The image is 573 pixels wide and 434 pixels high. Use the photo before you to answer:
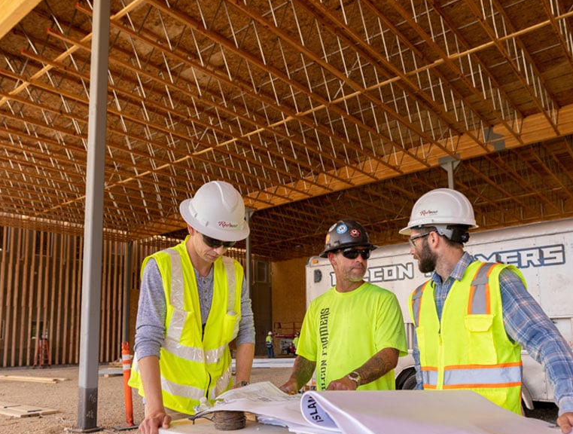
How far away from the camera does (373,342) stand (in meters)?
2.92

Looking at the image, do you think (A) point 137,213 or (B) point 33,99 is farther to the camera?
(A) point 137,213

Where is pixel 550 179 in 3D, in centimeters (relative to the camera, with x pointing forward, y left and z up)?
(1835, -925, 130)

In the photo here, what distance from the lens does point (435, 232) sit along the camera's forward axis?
8.34ft

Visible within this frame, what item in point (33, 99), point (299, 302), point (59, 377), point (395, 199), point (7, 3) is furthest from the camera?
point (299, 302)

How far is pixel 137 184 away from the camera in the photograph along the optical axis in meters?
18.2

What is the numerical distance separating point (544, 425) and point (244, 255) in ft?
97.1

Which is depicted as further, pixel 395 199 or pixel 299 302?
pixel 299 302

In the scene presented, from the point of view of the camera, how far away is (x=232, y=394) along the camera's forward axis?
204 cm

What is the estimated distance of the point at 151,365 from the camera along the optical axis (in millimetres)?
2271

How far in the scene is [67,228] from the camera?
23.6m

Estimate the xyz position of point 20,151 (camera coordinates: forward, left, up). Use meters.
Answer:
(15.29, 7.65, 1.87)

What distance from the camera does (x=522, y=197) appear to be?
2081cm

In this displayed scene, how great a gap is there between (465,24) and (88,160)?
746cm

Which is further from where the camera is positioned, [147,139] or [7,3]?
[147,139]

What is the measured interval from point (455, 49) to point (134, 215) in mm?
15347

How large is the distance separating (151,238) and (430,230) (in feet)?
83.3

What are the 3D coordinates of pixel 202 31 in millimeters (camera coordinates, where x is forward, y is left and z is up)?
(9606, 1514, 3327)

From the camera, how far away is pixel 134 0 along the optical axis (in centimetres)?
987

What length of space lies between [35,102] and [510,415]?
1343cm

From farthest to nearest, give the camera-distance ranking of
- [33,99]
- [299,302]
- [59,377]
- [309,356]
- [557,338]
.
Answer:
1. [299,302]
2. [59,377]
3. [33,99]
4. [309,356]
5. [557,338]

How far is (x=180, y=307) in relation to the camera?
2498 millimetres

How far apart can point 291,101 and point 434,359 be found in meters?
11.5
